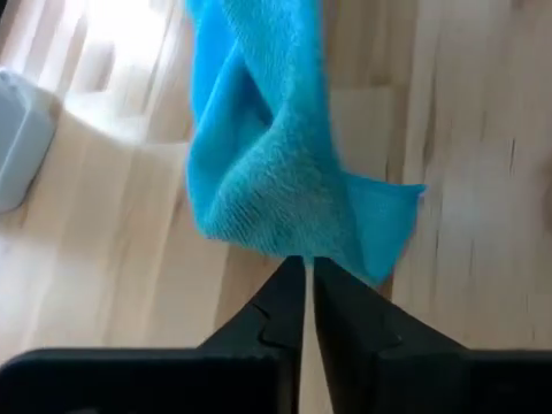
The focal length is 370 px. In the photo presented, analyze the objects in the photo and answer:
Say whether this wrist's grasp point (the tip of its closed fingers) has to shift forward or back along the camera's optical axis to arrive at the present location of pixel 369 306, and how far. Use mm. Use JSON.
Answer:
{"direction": "back", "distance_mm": 37}

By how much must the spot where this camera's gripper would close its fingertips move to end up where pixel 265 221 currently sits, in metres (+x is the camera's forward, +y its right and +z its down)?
(0.050, -0.016, -0.014)

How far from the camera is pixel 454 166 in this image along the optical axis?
0.169 m

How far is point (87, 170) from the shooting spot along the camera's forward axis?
0.862ft

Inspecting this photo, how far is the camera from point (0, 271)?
0.268m

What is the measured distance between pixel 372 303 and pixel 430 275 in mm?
99

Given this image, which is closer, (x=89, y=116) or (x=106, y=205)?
(x=106, y=205)

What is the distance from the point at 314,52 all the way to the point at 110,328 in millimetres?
188

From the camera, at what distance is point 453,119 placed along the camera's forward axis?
0.175 metres

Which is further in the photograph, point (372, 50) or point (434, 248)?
point (372, 50)

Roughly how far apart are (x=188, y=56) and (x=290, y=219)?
0.164m

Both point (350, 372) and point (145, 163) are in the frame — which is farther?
point (145, 163)

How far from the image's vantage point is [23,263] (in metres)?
0.261

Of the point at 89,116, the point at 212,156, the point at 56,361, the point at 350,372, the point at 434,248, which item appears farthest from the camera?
the point at 89,116

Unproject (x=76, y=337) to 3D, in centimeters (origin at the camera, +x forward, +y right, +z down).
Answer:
(22.4, -12.0, 7.9)

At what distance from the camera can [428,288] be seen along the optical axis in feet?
0.520

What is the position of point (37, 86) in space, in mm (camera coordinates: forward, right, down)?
(318, -204, -103)

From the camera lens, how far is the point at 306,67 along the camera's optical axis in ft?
0.413

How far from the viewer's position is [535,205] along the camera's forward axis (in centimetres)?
15.2

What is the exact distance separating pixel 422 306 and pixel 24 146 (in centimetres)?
28.5

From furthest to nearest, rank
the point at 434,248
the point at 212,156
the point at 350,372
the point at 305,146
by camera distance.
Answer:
the point at 212,156
the point at 434,248
the point at 305,146
the point at 350,372

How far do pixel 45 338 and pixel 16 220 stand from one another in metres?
0.098

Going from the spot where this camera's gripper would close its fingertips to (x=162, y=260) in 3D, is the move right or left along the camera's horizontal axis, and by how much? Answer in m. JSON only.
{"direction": "left", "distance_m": 0.077}

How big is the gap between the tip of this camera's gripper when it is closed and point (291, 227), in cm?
4.9

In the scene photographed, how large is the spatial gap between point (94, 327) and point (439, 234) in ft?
0.651

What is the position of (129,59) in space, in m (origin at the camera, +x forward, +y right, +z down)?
(0.281, -0.110, -0.111)

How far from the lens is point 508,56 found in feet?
0.569
